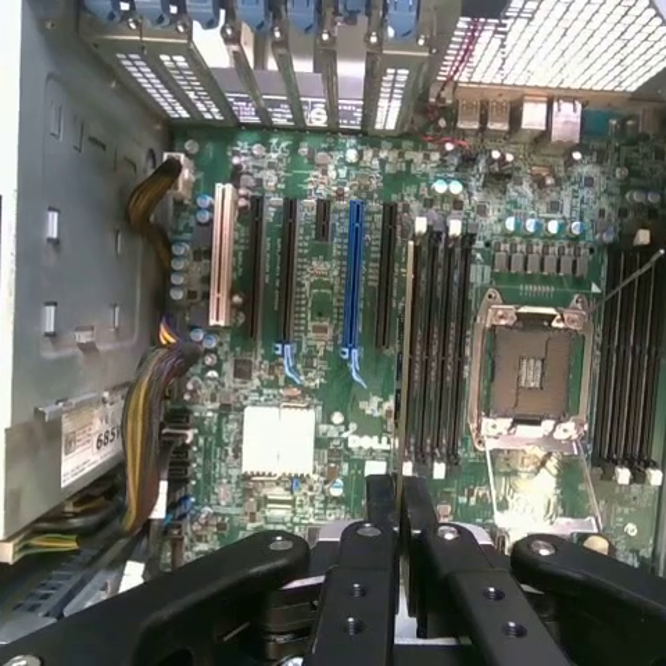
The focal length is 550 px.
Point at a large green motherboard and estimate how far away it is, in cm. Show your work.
Location: (299, 405)
Edge pixels: (175, 330), (598, 336)
Span in pixels = sqrt((598 - 175)^2 + (336 - 330)^2) = 423 px
Actual span: about 26.2 cm
Distance = focal length * actual span / span in pixels = 550 * 26.2 / 423 = 34.1 cm
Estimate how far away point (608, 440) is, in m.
0.348
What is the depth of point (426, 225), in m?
0.334
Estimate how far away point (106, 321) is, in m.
0.274
